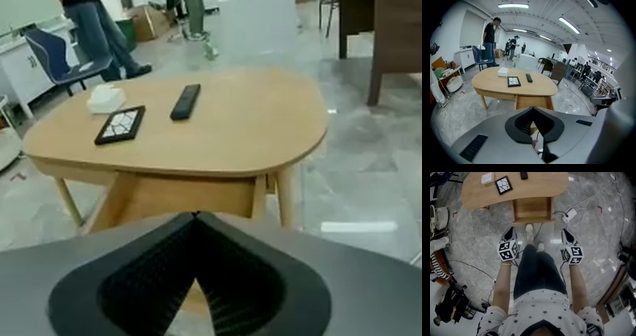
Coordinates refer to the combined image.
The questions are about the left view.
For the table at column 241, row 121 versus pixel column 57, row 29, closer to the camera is the table at column 241, row 121.
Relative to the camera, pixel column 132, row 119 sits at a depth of 23.7 inches.
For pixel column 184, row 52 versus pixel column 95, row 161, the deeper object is pixel column 184, row 52.
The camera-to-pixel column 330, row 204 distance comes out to 32.2 inches.
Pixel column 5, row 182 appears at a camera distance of 49.4 inches.
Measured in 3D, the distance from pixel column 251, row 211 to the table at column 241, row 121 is 7.8 inches.
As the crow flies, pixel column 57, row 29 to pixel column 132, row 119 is 102.4 inches.
